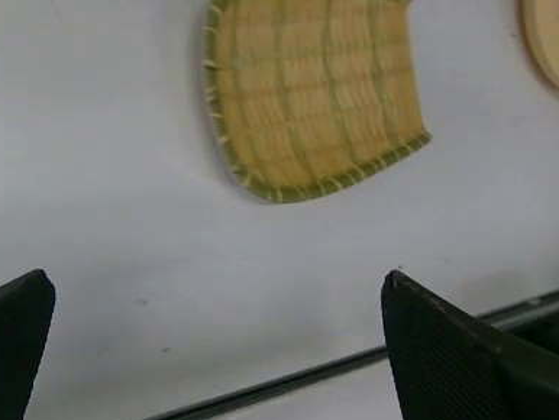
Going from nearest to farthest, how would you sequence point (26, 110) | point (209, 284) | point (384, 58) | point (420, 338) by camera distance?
point (420, 338) < point (26, 110) < point (209, 284) < point (384, 58)

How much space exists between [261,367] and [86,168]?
20.4cm

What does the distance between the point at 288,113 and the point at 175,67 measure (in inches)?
3.81

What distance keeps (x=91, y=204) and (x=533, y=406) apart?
0.33 metres

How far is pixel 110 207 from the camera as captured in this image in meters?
0.37

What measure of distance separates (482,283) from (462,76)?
0.21 metres

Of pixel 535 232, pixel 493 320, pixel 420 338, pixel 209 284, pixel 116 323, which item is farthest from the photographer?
pixel 535 232

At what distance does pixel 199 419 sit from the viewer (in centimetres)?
41.0

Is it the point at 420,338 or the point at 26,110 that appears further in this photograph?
the point at 26,110

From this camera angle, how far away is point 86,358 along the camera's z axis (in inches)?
14.37

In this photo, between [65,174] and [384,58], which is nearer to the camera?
[65,174]

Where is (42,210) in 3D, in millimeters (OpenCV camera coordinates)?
(-149, 0, 347)

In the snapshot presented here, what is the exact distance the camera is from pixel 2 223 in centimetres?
33.3

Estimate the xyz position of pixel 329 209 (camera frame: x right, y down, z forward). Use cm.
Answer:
(4.1, -0.1, 47.8)

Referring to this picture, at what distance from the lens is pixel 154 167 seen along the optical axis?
0.39m

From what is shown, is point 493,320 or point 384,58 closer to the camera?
point 384,58

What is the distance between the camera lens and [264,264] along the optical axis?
17.42 inches

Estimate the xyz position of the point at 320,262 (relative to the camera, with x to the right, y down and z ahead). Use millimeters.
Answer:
(33, 44, 474)

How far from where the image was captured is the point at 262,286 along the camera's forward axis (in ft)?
1.45

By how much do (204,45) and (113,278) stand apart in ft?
0.55

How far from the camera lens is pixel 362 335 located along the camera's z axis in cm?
50.2

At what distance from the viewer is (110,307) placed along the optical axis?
37.4 cm

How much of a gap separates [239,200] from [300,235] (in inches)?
2.49
